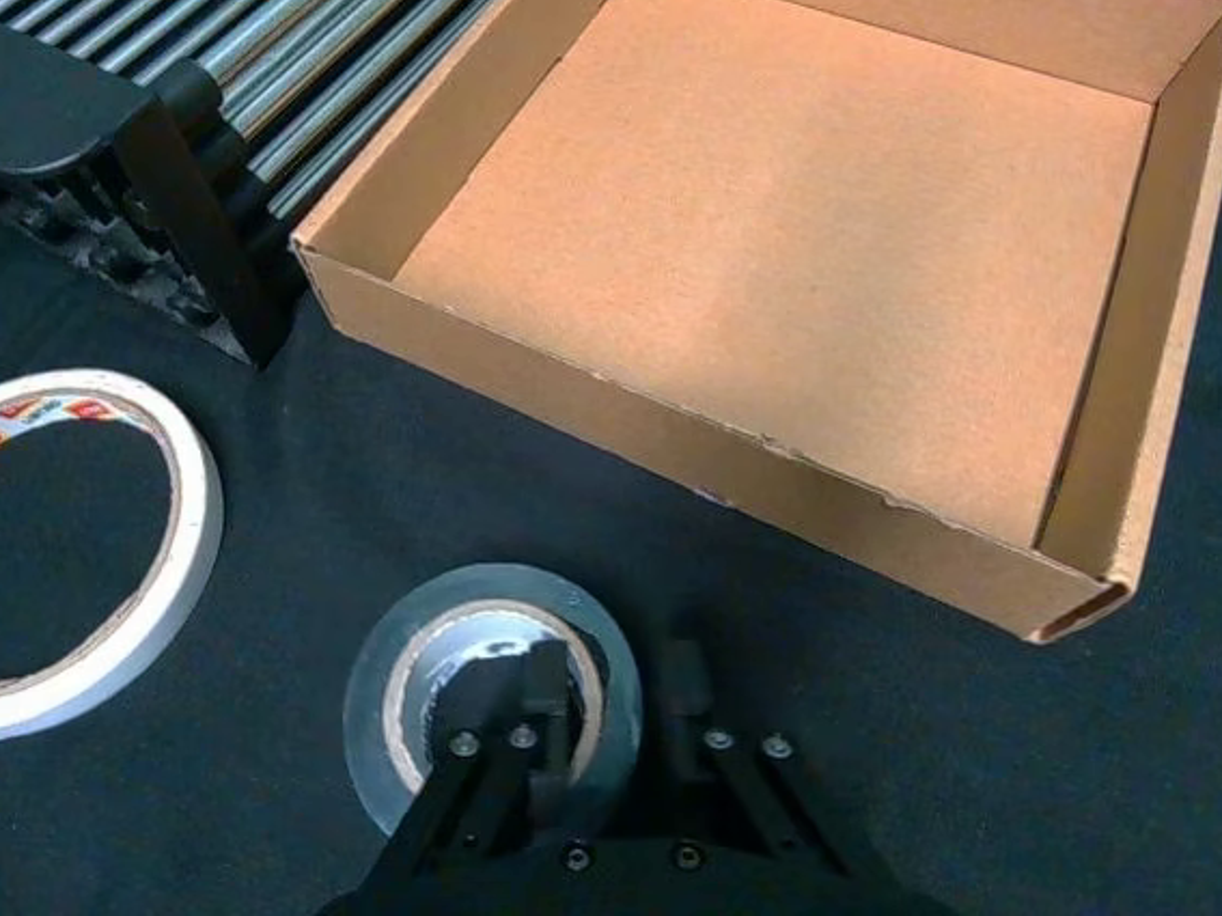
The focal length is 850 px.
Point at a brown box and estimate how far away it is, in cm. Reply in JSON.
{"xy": [710, 453], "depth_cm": 19.3}
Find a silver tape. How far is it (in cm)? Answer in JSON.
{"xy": [393, 671], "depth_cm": 18.3}
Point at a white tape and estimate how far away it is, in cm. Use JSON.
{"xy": [195, 526], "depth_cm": 20.4}
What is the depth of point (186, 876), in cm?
17.5
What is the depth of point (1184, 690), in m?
0.186
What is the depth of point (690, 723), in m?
0.161
